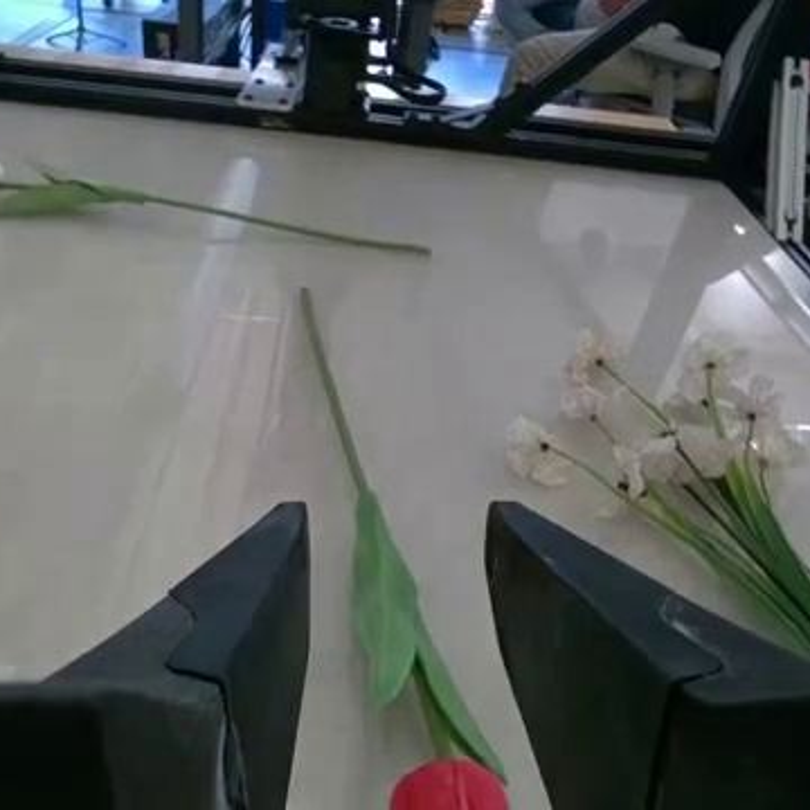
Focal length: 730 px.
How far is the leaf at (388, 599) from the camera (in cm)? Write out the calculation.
Actual size ≈ 2.2 cm
Edges: (354, 599), (415, 599)
Size in pixels = 415 - 354 = 61 px
Depth = focal length · actual size / size in pixels = 730 · 2.2 / 61 = 26.3 cm
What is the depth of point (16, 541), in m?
0.276
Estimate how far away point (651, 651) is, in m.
0.063
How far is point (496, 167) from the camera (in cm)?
63.2
